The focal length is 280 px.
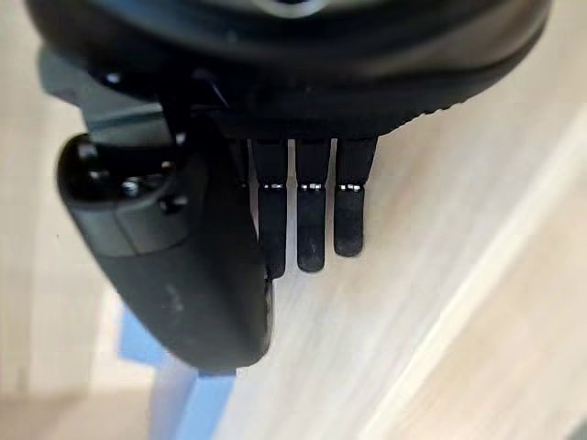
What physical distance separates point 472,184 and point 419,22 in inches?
2.93

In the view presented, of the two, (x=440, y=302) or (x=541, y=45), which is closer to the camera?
(x=541, y=45)

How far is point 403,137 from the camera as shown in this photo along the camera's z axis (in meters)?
0.111

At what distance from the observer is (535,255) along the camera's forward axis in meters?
0.104

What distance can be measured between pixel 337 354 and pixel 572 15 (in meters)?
0.155

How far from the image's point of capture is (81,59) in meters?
0.044

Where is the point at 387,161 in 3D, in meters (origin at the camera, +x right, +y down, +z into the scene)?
(0.038, -0.026, 0.117)

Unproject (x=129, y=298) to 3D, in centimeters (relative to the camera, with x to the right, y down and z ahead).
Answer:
(-3.3, 1.5, 5.4)

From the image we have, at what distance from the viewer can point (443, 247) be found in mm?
106

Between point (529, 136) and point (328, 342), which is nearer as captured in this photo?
point (529, 136)

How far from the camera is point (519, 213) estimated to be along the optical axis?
0.094 m

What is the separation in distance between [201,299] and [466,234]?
3.66 inches

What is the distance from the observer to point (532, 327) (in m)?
0.113

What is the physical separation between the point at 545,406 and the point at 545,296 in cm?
5.8

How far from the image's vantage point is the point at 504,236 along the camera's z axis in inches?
3.84

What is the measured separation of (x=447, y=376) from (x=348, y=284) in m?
0.060

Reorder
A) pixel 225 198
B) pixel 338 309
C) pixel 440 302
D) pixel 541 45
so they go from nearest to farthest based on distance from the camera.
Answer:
1. pixel 225 198
2. pixel 541 45
3. pixel 440 302
4. pixel 338 309

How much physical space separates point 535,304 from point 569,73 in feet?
0.276

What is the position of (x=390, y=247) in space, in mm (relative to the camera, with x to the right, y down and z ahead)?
(39, 11, 119)

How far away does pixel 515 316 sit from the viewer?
0.369ft

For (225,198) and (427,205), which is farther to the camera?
(427,205)

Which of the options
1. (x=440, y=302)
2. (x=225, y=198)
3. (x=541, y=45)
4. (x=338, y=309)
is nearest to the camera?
(x=225, y=198)

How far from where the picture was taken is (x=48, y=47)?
4.4 cm
